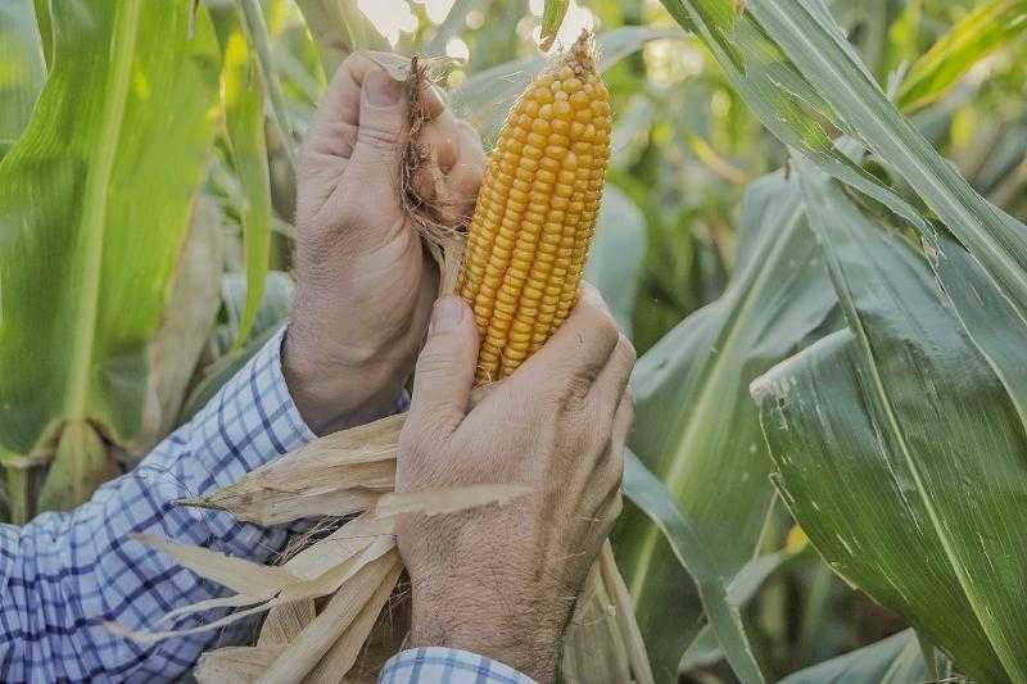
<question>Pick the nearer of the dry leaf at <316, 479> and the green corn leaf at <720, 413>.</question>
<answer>The dry leaf.</answer>
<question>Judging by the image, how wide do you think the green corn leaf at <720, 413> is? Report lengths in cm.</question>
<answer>7.8 cm.</answer>
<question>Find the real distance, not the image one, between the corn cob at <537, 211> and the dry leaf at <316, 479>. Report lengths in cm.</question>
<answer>15.9 cm.</answer>
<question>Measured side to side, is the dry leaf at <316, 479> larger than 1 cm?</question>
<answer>Yes.</answer>
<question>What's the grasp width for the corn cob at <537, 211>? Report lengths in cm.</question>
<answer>5.3 cm.</answer>
